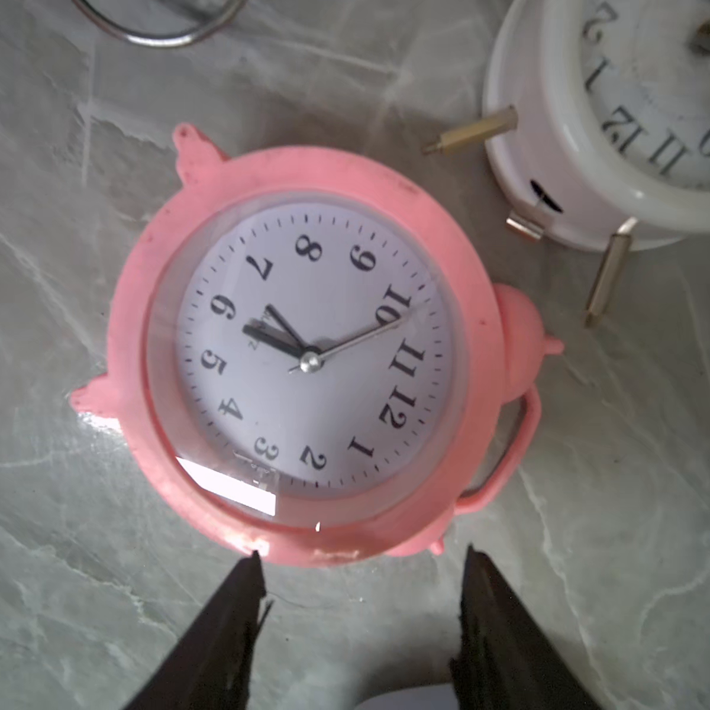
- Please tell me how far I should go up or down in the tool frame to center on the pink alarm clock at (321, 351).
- up 3.9cm
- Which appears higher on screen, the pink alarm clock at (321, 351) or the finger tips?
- the pink alarm clock at (321, 351)
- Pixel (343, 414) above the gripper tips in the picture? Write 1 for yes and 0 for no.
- 1
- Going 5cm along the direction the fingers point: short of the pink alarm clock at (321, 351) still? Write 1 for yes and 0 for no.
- 0
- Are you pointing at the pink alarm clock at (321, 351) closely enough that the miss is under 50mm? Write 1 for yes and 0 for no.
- 1
